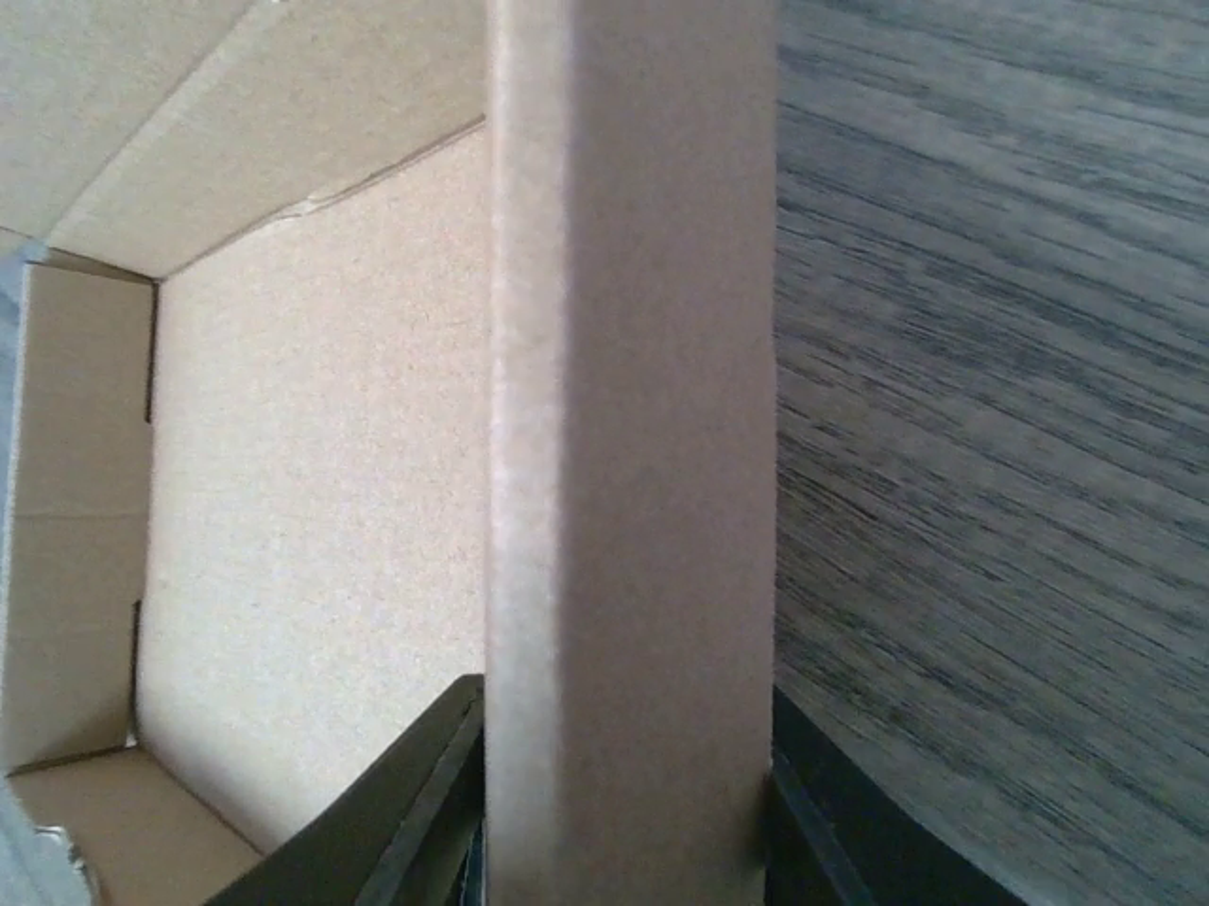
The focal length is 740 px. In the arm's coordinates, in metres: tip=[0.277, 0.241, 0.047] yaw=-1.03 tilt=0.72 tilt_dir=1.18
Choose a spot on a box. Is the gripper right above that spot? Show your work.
Box: pixel (380, 369)
Spot straight below the gripper: (709, 674)
Offset right in the picture ≈ -0.070 m
Offset up in the picture ≈ 0.060 m
Picture right, in the arm's axes = (cos(yaw), sin(yaw)) = (cos(-1.03), sin(-1.03)) = (0.515, -0.857)
Picture up, in the arm's axes = (-sin(yaw), cos(yaw)) = (0.857, 0.515)
Move = offset right × picture right + offset up × picture up = -0.070 × (0.515, -0.857) + 0.060 × (0.857, 0.515) = (0.015, 0.091) m
Goal = tip + move = (0.277, 0.241) + (0.015, 0.091) = (0.292, 0.332) m
Distance to move = √(0.015² + 0.091²) = 0.092 m
Lined up (within 0.02 m)? 0.092 ≥ 0.02, so no
